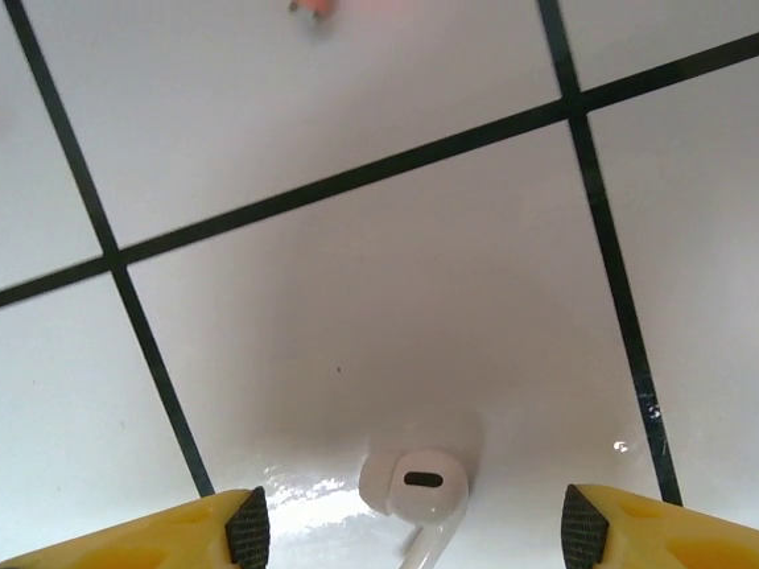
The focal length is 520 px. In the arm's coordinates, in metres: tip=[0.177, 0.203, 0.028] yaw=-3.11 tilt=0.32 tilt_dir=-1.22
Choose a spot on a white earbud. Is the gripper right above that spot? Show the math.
White earbud: pixel (417, 498)
Where the gripper would land: (421, 472)
Offset right in the picture ≈ -0.001 m
Offset up in the picture ≈ -0.005 m
Picture right, in the arm's axes = (cos(yaw), sin(yaw)) = (cos(-3.11), sin(-3.11)) = (-1.000, -0.032)
Picture up, in the arm's axes = (-sin(yaw), cos(yaw)) = (0.032, -1.000)
Move = offset right × picture right + offset up × picture up = -0.001 × (-1.000, -0.032) + (-0.005) × (0.032, -1.000) = (0.001, 0.005) m
Target = tip + move = (0.177, 0.203) + (0.001, 0.005) = (0.178, 0.208) m
Length of the move = √(0.001² + 0.005²) = 0.005 m
Lined up (within 0.02 m)? 0.005 < 0.02, so yes
